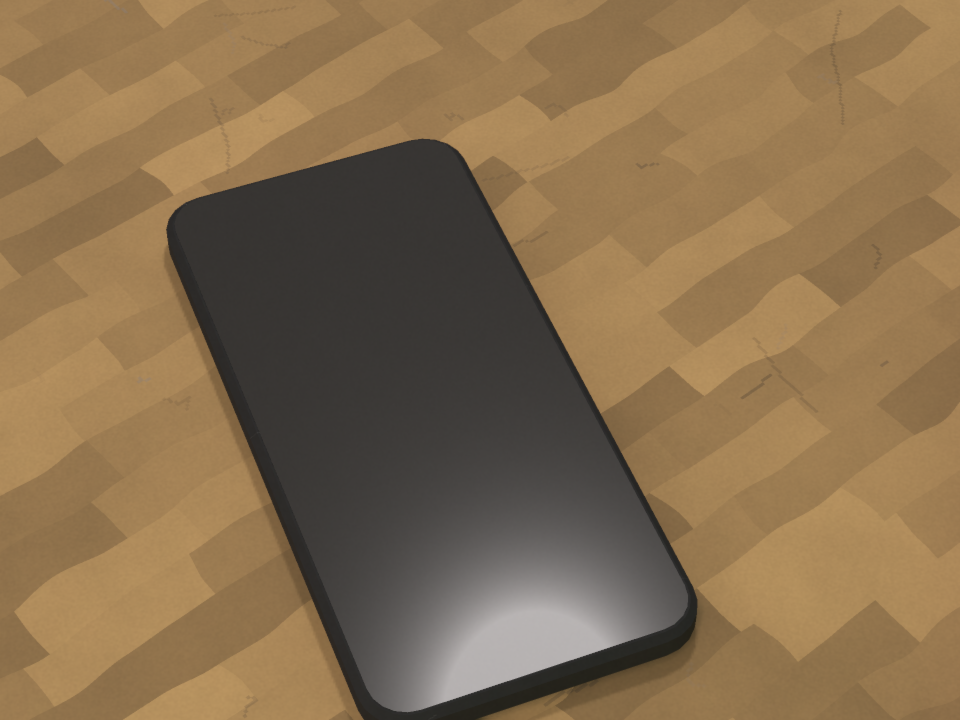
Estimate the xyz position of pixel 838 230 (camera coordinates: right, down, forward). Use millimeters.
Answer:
(82, -30, 547)

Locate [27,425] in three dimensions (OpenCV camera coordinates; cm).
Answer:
(-9.6, 1.4, 50.9)

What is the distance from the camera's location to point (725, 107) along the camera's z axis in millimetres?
572

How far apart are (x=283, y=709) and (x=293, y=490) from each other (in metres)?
0.047

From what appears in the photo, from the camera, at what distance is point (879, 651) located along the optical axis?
1.559ft

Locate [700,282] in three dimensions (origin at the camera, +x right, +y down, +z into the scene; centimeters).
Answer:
(5.0, -1.7, 53.7)

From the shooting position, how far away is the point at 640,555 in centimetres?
47.9

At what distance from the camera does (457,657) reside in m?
0.464

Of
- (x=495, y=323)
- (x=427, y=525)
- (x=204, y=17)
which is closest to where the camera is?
(x=427, y=525)

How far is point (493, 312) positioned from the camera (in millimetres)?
520

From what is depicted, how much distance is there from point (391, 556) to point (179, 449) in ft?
0.187

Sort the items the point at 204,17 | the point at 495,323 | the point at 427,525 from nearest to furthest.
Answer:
the point at 427,525, the point at 495,323, the point at 204,17

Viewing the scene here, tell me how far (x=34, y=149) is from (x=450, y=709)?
185 mm

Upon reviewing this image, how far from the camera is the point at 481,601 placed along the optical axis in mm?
472

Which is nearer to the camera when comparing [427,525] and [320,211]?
[427,525]

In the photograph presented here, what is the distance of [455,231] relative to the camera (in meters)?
0.535

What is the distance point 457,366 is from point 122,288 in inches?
3.18

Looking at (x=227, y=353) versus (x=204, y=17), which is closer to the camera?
(x=227, y=353)

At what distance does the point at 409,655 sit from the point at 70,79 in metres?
0.188

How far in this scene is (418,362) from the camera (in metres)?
0.511

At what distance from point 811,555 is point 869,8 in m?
0.168

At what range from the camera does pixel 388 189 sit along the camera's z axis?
543 mm
